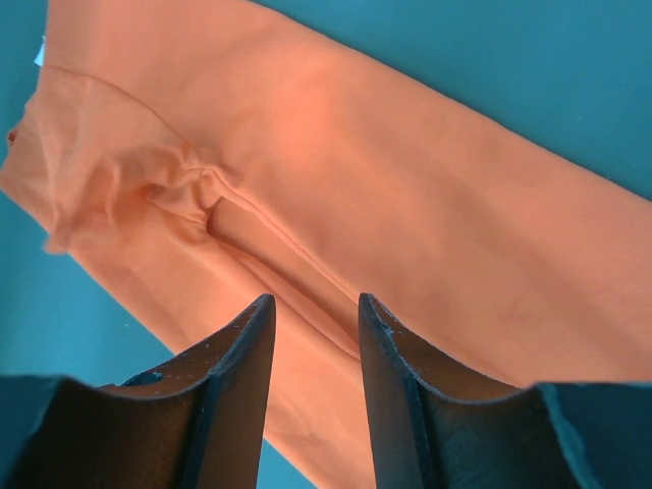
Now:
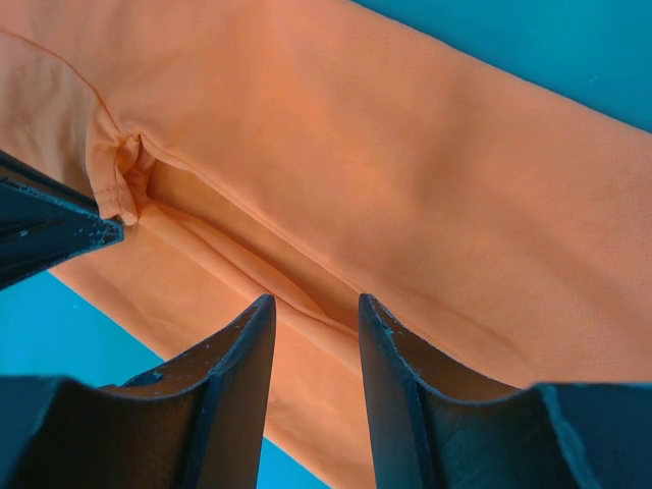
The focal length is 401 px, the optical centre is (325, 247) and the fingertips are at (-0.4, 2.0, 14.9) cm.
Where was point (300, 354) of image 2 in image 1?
[338, 393]
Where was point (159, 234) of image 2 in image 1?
[215, 269]
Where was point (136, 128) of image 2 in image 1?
[209, 169]
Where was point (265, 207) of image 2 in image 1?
[317, 249]
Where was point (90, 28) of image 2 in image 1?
[182, 84]
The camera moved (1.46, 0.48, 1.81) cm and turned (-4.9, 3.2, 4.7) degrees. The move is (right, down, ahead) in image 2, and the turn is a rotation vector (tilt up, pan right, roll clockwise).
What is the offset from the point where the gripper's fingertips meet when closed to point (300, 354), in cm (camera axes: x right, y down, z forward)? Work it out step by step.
In image 1: (338, 393)
Lens distortion: small
Corrected for the turn = (338, 393) rotated by (4.9, -3.2, -4.7) degrees = (326, 355)
Shift in x = 326 - 300 = 26 px
Pixels from centre = 326 - 325 = 1 px
Depth = (focal length · move right - pixels from centre · move ahead) / shift = (401 · 1.46 - 1 · 1.81) / 26 = (585.46 - 1.81) / 26 = 583.65 / 26 = 22.4 cm
Right of the camera = (x - centre x) · depth / focal length = (300 - 325) · 22.4 / 401 = -1.4 cm
Down from the camera = (y - centre y) · depth / focal length = (354 - 247) · 22.4 / 401 = 6.0 cm
Offset = (right, down, depth) - fingertips = (-1.4, 6.0, 22.4) - (-0.4, 2.0, 14.9) = (-1.0, 4.0, 7.5) cm
Is that point where the fingertips would close? no
